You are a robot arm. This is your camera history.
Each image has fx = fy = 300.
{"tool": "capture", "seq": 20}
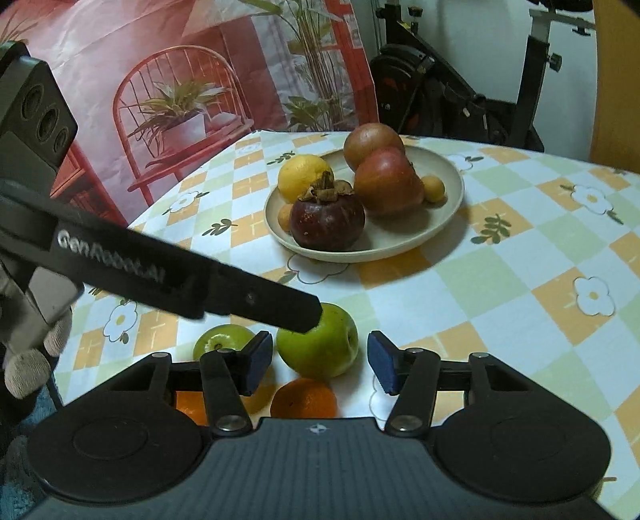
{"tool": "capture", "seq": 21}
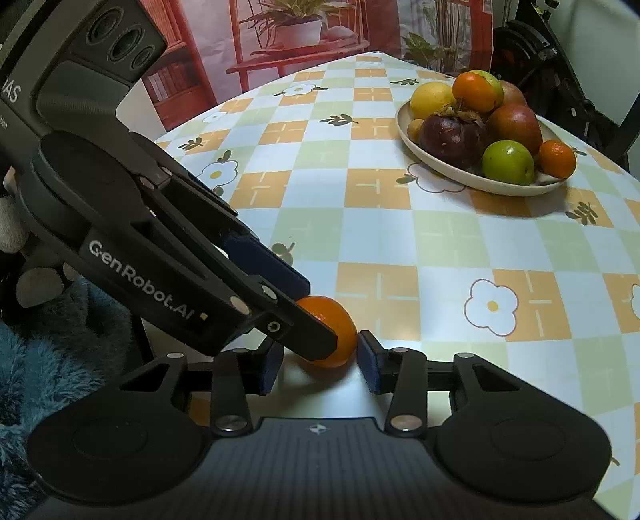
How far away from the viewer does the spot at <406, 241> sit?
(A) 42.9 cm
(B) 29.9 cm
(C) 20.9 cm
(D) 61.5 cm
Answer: (C)
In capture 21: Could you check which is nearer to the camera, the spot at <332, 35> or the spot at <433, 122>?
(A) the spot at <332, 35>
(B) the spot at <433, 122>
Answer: (B)
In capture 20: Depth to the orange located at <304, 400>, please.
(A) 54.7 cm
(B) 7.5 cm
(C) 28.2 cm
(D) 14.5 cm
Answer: (D)
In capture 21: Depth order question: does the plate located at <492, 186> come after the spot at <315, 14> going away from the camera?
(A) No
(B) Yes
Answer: (A)
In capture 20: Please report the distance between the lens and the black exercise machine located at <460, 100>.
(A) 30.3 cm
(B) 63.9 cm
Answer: (B)
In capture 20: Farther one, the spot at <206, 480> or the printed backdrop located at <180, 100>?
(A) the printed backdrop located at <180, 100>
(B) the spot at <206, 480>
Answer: (A)
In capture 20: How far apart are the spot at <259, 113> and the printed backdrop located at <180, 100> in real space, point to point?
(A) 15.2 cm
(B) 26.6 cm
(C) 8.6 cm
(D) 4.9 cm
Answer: (B)
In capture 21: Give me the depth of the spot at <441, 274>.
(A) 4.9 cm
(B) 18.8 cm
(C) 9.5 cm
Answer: (B)
